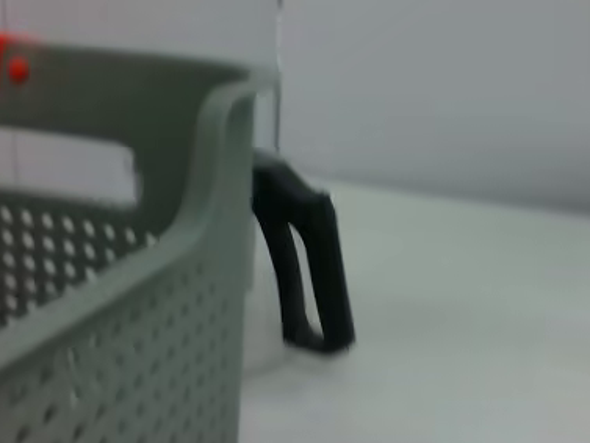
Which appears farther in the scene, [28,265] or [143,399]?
[28,265]

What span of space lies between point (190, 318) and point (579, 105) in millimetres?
635

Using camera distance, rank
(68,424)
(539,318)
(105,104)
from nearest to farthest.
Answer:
(68,424)
(105,104)
(539,318)

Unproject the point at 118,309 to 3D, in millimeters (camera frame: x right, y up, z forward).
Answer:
(-46, -23, 248)

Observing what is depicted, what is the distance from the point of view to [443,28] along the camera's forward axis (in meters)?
0.87

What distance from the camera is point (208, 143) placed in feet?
0.91

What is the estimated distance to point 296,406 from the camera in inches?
19.85

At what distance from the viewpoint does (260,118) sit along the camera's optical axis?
0.95 metres

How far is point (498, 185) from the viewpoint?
893mm

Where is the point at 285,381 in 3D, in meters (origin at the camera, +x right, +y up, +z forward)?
(-0.005, -0.090, 0.532)

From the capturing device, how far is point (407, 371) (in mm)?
548

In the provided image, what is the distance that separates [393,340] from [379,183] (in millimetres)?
364

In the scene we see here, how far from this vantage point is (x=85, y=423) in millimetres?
240

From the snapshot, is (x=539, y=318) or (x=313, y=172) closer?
(x=539, y=318)

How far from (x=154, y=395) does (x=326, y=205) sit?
0.23 meters

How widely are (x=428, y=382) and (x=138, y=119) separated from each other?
24.7cm

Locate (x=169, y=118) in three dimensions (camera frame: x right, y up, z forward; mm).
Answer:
(-48, 39, 369)

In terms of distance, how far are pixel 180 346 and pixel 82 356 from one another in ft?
0.20

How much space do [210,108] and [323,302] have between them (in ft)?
0.79

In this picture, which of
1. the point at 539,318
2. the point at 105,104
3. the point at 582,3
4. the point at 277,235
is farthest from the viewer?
the point at 582,3

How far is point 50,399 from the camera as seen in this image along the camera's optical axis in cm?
22.4

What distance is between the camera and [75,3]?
94.4 centimetres

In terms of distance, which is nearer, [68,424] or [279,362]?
[68,424]
